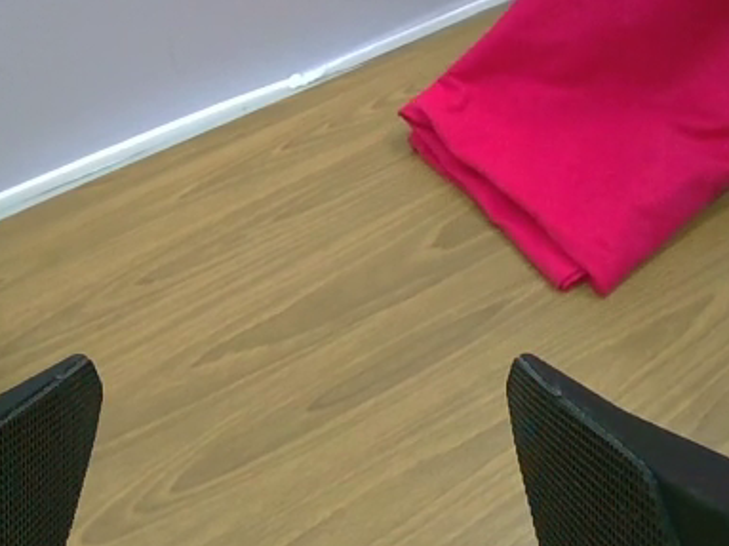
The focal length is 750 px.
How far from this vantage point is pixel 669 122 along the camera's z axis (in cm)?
53.7

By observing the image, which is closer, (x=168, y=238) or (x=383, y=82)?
(x=168, y=238)

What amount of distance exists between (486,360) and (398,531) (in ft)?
0.412

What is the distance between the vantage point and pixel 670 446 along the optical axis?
0.098 m

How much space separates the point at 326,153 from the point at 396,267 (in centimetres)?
14.4

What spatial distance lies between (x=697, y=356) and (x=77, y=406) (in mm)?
421

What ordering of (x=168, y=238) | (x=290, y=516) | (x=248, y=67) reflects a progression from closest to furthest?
1. (x=290, y=516)
2. (x=168, y=238)
3. (x=248, y=67)

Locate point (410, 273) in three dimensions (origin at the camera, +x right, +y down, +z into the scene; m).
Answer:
(0.032, 0.000, 0.531)

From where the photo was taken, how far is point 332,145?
25.04 inches

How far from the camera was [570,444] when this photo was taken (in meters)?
0.114

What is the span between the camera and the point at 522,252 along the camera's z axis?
0.536 metres

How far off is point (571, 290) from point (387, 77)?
294mm

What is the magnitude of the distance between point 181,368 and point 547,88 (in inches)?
13.37

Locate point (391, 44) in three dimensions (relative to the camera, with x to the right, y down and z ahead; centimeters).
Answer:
(2.6, -22.3, 73.1)

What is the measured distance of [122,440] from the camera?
18.06 inches

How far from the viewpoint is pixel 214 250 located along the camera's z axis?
56.4 cm

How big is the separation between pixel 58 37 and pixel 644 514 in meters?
0.602

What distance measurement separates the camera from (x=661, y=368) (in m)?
0.463

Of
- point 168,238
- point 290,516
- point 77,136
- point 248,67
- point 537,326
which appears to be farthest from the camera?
point 248,67

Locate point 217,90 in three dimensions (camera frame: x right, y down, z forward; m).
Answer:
(-0.136, -0.169, 0.685)

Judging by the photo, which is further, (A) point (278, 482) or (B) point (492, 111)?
(B) point (492, 111)

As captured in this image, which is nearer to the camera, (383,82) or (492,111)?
(492,111)

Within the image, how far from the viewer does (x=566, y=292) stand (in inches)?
20.05
